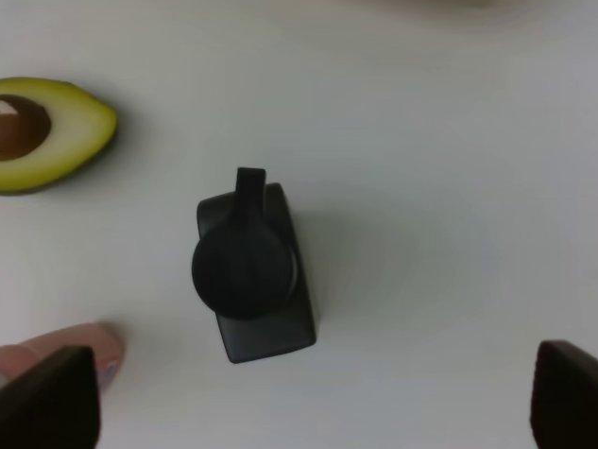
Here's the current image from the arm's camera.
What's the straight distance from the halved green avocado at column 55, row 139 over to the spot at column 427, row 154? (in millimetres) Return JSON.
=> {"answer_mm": 193}
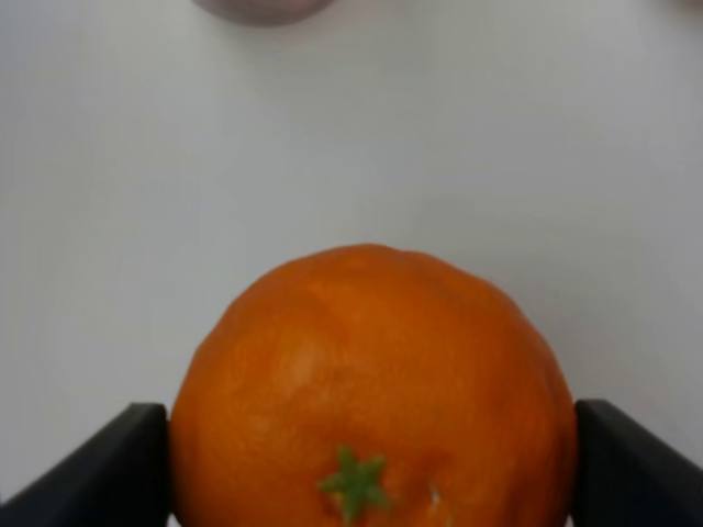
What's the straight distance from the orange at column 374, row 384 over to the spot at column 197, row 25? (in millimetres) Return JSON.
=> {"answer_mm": 151}
